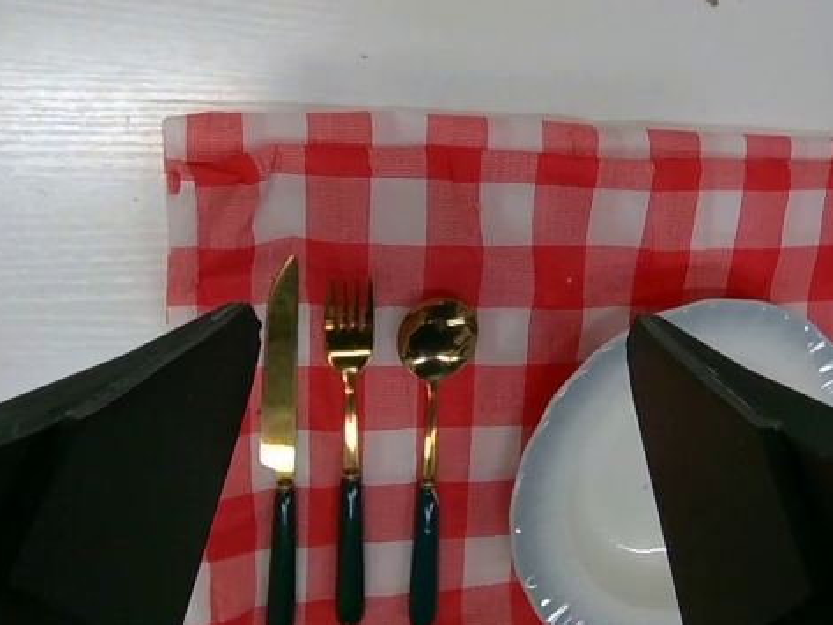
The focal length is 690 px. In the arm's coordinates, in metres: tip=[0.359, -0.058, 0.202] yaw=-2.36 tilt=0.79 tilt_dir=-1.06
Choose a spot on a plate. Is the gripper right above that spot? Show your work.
Plate: at (590, 548)
Where the gripper would land: (356, 232)
Error right in the picture ≈ 0.123 m
Error up in the picture ≈ -0.173 m
Picture right, in the arm's axes = (cos(yaw), sin(yaw)) = (cos(-2.36), sin(-2.36)) = (-0.710, -0.704)
Picture up, in the arm's axes = (-sin(yaw), cos(yaw)) = (0.704, -0.710)
Move = error right * picture right + error up * picture up = 0.123 * (-0.710, -0.704) + (-0.173) * (0.704, -0.710) = (-0.209, 0.036) m
Goal = tip + move = (0.359, -0.058) + (-0.209, 0.036) = (0.150, -0.022) m
Distance to move = sqrt((-0.209)^2 + 0.036^2) = 0.212 m
Lined up (within 0.02 m)? 0.212 >= 0.02, so no
